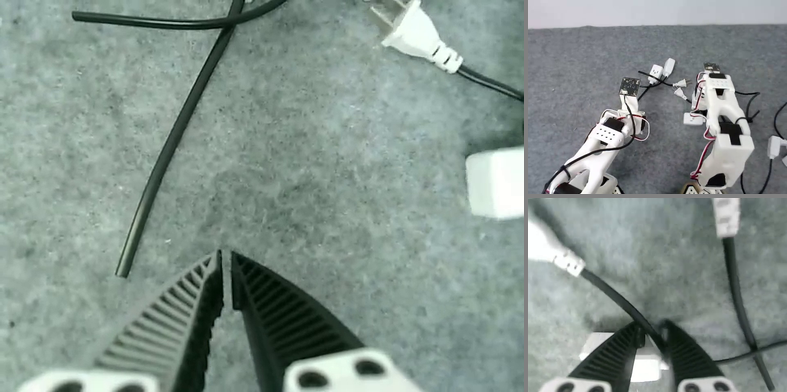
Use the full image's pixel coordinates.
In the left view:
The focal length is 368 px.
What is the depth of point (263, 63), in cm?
17.4
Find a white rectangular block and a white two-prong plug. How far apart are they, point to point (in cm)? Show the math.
White rectangular block: at (494, 181), depth ≈ 17.2 cm
White two-prong plug: at (413, 29), depth ≈ 17.6 cm
Offset in the image plane ≈ 8.1 cm
Depth offset = 17.6 - 17.2 = 0.4 cm
Distance = √(offset in the image plane² + depth offset²) = √(8.1² + 0.4²) = 8.1 cm
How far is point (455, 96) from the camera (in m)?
0.186
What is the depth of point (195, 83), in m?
0.165
